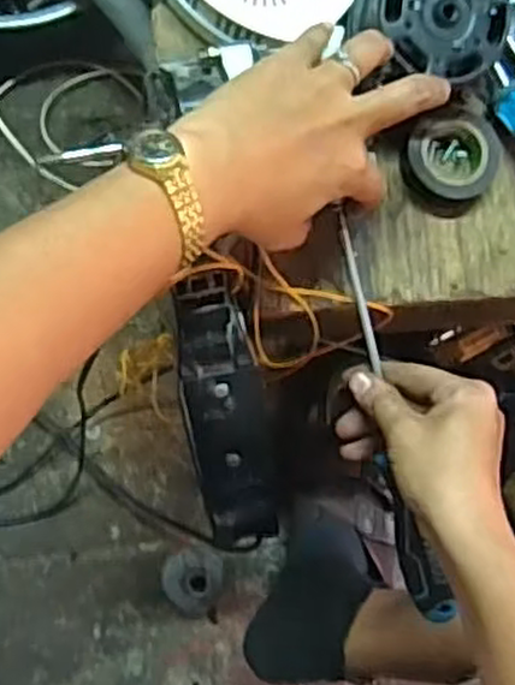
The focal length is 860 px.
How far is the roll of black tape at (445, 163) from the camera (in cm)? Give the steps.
Endpoints: (452, 112), (452, 216)
Real size ≈ 6.5 cm
Size in pixels = 216 - 112 = 104 px
Depth = focal length * real size / size in pixels = 860 * 6.5 / 104 = 53.8 cm
